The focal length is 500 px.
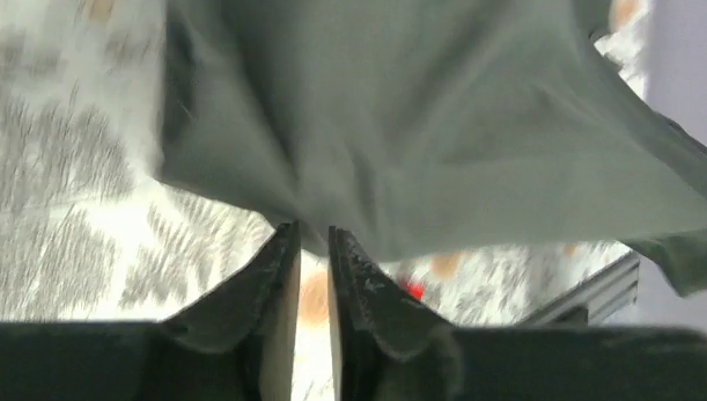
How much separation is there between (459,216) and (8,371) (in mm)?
354

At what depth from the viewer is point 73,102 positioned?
22.1cm

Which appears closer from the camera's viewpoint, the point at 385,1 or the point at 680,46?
the point at 385,1

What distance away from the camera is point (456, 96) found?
0.35 m

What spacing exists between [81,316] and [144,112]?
0.11m

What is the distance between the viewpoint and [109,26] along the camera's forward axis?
0.23 metres

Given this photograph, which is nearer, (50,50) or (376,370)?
(376,370)

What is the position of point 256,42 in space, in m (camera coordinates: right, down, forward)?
(-0.054, -0.087, 0.269)

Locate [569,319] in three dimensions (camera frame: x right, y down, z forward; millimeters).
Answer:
(270, 148, 647)

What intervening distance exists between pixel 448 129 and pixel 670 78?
0.57 metres

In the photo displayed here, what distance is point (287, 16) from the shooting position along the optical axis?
27.5 centimetres

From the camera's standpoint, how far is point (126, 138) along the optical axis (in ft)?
0.79

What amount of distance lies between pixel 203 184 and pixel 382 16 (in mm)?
156

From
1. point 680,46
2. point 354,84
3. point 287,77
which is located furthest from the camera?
point 680,46

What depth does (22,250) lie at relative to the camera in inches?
8.51

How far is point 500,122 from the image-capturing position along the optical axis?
1.228ft

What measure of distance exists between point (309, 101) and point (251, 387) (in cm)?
24.2

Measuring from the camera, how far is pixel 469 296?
0.48 metres

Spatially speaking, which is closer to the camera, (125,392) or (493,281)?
(125,392)

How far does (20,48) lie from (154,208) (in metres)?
0.10

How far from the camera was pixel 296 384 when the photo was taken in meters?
0.34

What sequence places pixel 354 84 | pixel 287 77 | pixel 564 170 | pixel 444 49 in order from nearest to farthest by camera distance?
pixel 287 77 → pixel 354 84 → pixel 444 49 → pixel 564 170

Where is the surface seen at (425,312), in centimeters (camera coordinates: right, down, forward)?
(1.2, 1.8, 8.3)
